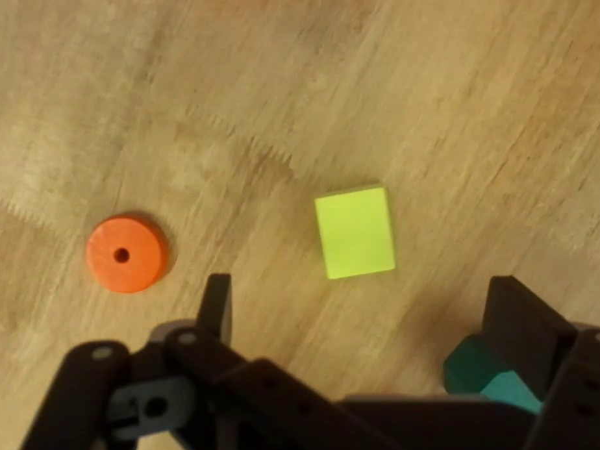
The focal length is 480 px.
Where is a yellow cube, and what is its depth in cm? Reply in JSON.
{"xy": [356, 232], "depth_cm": 19.2}
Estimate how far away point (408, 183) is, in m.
0.216
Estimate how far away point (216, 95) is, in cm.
21.5
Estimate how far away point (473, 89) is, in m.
0.208
